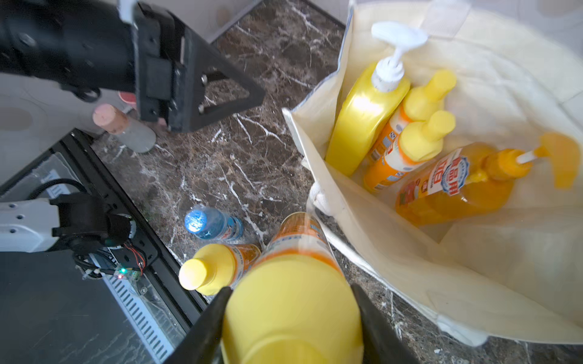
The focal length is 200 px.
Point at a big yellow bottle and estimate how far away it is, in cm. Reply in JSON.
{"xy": [379, 90], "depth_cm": 26.4}
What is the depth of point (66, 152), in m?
0.515
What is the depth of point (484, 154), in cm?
26.5
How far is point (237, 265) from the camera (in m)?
0.263
